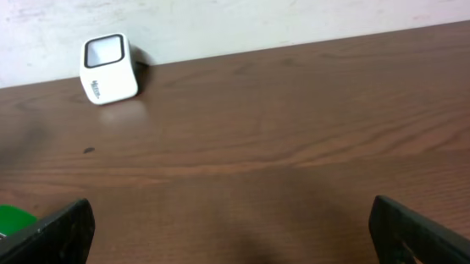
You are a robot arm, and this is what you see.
gripper aperture needed for the scanner?
9.0 centimeters

Depth to the scanner, please.
46.0 centimeters

